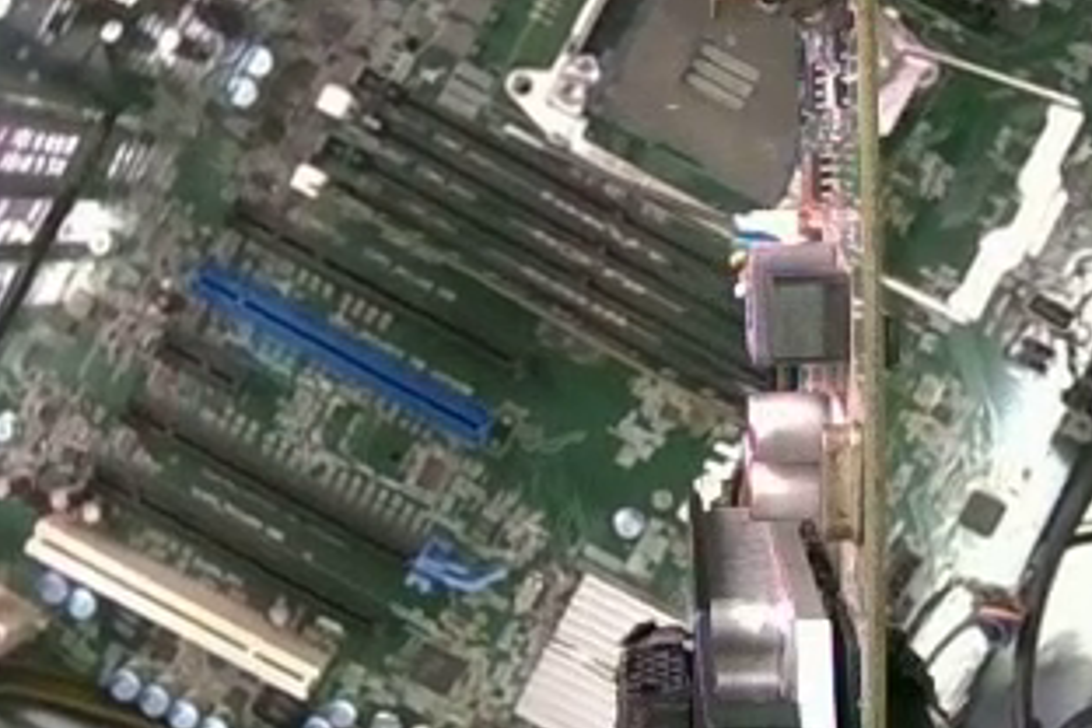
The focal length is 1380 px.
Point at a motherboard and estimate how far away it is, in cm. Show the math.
Pixel: (341, 449)
Opposite edges: (81, 5), (1003, 521)
Apparent size = sqrt((1003 - 81)^2 + (521 - 5)^2) = 1057 px
Physical size ≈ 28.6 cm
Depth = focal length * physical size / apparent size = 1380 * 28.6 / 1057 = 37.3 cm
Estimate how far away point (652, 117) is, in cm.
37.8
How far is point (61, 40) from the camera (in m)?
0.36
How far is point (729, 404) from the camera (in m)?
0.38
